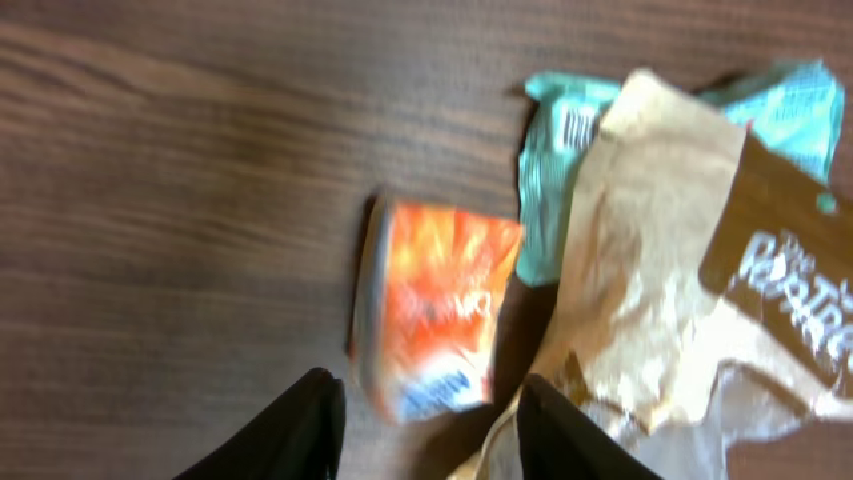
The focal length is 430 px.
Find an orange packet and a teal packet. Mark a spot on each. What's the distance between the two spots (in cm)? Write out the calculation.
Orange packet: pixel (440, 254), depth ≈ 14.7 cm
Teal packet: pixel (787, 102), depth ≈ 15.3 cm
Gap in the image plane ≈ 13.6 cm
Depth gap = 15.3 - 14.7 = 0.6 cm
Straight-line distance = √(gap in the image plane² + depth gap²) = √(13.6² + 0.6²) = 13.6 cm
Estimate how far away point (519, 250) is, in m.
0.170
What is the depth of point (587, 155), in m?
0.149
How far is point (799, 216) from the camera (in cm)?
13.3
